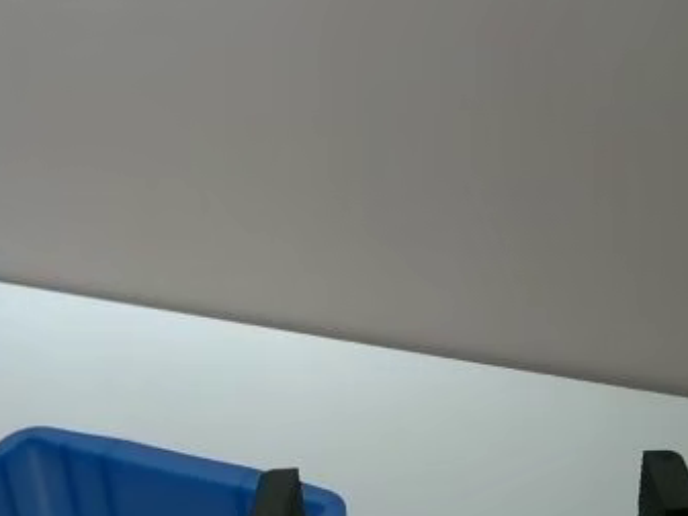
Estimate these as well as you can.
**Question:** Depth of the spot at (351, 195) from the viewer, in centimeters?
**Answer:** approximately 61.7 centimeters

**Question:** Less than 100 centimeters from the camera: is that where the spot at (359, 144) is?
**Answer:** yes

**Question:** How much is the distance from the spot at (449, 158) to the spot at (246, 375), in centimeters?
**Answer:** approximately 21.8 centimeters

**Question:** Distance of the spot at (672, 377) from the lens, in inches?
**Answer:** approximately 22.1 inches

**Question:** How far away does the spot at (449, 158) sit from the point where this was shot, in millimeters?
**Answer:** approximately 575 millimeters

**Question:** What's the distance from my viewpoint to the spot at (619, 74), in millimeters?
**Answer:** approximately 505 millimeters

